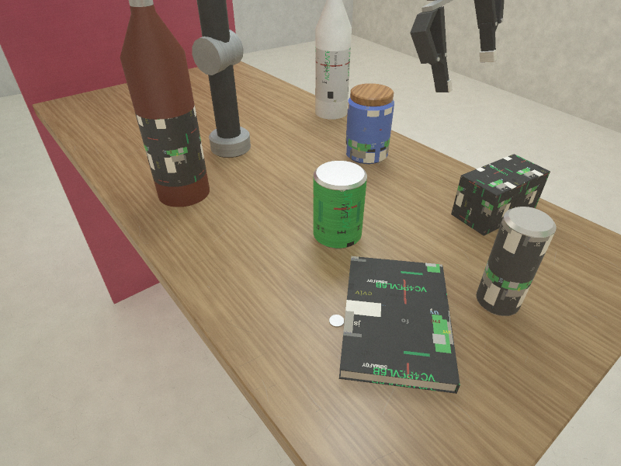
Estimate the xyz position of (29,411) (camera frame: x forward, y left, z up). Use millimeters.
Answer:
(1197, 793, -504)

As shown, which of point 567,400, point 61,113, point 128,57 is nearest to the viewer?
point 567,400

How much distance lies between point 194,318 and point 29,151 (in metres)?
2.424

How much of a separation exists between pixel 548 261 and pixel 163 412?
3.490 ft

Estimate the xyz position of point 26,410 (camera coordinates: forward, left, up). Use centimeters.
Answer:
(119.9, 80.3, -50.2)

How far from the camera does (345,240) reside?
2.003ft

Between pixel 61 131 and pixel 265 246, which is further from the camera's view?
pixel 61 131

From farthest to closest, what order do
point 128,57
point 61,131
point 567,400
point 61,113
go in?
1. point 61,113
2. point 61,131
3. point 128,57
4. point 567,400

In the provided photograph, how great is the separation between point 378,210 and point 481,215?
159 mm

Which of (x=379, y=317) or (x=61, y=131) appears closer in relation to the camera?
(x=379, y=317)

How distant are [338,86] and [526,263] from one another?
614mm

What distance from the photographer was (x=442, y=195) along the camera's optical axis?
0.734m

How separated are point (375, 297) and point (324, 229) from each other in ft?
0.432

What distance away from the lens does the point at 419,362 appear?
0.455 meters

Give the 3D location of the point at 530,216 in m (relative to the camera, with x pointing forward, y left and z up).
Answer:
(0.462, -0.240, 0.018)

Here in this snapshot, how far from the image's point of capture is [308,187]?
75.4cm

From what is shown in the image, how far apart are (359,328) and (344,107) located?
2.059 ft

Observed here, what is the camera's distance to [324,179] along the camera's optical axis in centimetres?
56.7

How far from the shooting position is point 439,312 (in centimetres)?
50.8

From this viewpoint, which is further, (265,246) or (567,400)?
(265,246)

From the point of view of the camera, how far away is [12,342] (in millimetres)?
1378

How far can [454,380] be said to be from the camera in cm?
43.7

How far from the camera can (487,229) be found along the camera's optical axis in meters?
0.640
